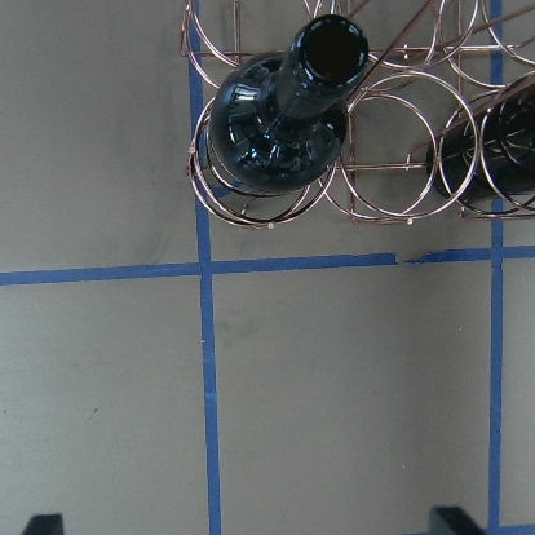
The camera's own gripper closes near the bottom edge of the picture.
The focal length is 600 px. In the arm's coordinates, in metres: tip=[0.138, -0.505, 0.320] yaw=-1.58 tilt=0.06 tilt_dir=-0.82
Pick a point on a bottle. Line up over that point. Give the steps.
Bottle: at (279, 115)
Going straight down, the gripper lands at: (197, 355)
Gap right in the picture ≈ 0.032 m
Gap up in the picture ≈ 0.138 m
Picture right, in the arm's axes = (cos(yaw), sin(yaw)) = (cos(-1.58), sin(-1.58)) = (-0.009, -1.000)
Picture up, in the arm's axes = (-sin(yaw), cos(yaw)) = (1.000, -0.009)
Move = gap right * picture right + gap up * picture up = 0.032 * (-0.009, -1.000) + 0.138 * (1.000, -0.009) = (0.138, -0.033) m
New position = tip + move = (0.138, -0.505) + (0.138, -0.033) = (0.276, -0.538) m
Length of the move = sqrt(0.138^2 + (-0.033)^2) = 0.142 m
Lined up already (within 0.02 m)? 0.142 >= 0.02, so no
